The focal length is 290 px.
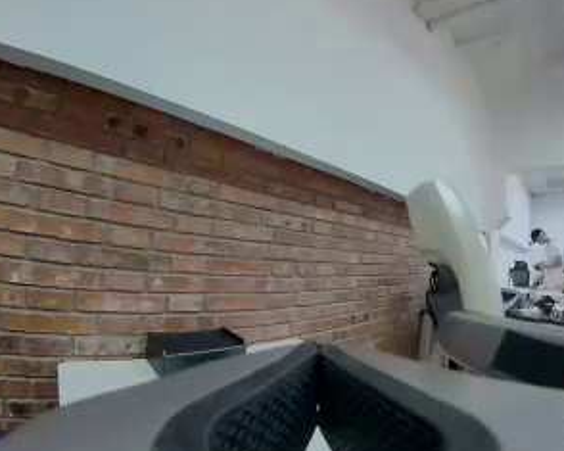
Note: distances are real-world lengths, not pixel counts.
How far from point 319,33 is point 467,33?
2.153 meters

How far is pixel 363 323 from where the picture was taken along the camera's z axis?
4.733 ft

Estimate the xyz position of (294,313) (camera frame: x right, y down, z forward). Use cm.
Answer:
(4.6, 35.4, 114.0)

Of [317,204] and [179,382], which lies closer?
[179,382]

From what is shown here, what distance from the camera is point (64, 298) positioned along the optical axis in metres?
0.654

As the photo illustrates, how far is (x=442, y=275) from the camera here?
1436 mm

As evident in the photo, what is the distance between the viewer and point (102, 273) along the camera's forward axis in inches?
28.22

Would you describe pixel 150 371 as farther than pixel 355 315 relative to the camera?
No

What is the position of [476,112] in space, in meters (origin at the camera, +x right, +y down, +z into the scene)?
(2.034, -1.180, 2.495)

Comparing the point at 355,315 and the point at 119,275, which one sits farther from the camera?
the point at 355,315

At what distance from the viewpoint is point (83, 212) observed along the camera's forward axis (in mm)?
684

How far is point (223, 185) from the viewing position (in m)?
0.938

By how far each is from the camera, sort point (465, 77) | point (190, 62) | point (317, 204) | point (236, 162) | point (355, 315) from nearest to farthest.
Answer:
point (190, 62) → point (236, 162) → point (317, 204) → point (355, 315) → point (465, 77)

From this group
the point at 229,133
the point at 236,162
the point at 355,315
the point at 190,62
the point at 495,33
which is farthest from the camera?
the point at 495,33

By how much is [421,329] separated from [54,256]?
2.120 meters

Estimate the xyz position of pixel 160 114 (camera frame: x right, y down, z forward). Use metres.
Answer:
(-0.365, -0.321, 0.795)

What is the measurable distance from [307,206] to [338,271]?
0.355 metres

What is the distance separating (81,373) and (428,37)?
2.627 m

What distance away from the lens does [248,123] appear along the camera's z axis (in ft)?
2.691

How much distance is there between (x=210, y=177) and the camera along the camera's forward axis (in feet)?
2.977

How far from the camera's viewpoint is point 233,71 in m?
0.780

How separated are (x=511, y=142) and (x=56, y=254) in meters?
3.770

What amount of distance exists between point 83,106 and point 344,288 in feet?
4.013
